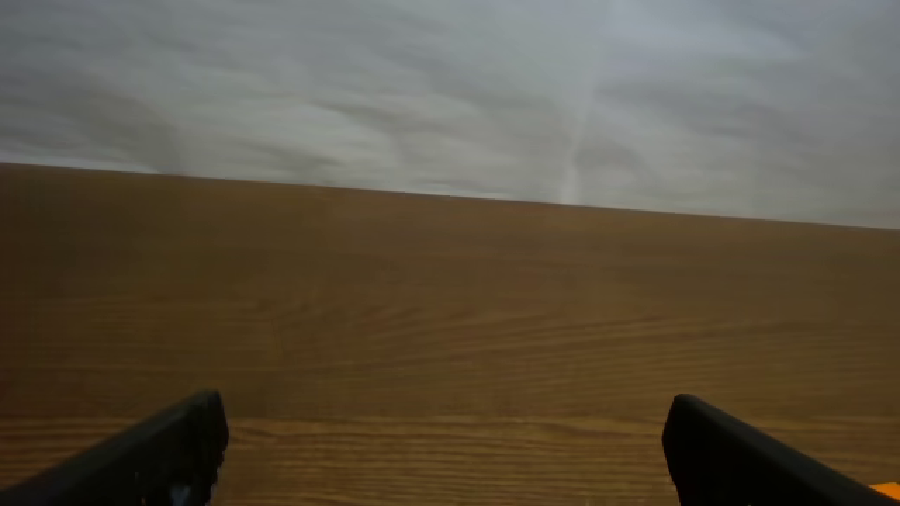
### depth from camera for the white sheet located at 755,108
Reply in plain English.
I'd say 62.1 cm.

